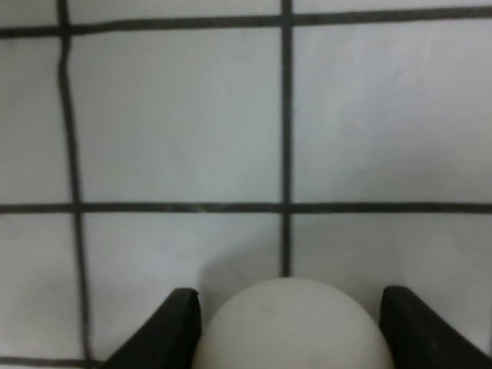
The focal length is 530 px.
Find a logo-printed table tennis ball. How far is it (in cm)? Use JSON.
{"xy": [292, 339], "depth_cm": 8.8}
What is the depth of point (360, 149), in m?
0.11
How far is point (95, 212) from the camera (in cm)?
11.9
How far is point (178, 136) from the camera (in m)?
0.11
